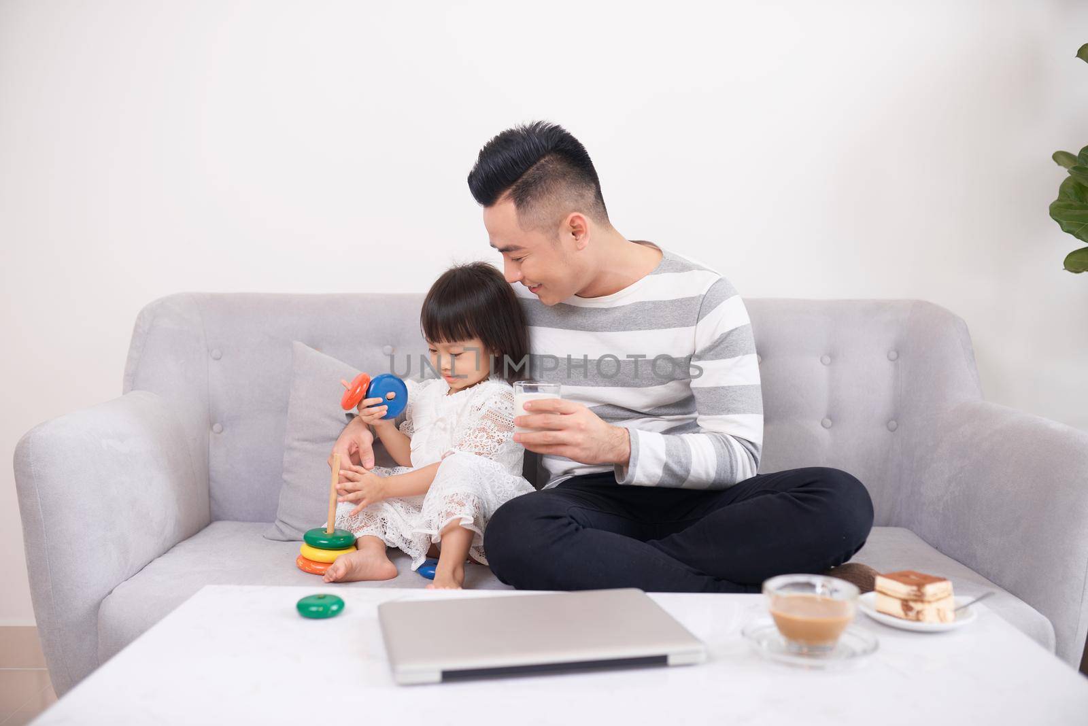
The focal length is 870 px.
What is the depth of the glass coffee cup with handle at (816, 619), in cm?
94.9
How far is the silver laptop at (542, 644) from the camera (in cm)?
94.4
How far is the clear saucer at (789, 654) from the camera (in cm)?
96.2
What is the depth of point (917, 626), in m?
1.05
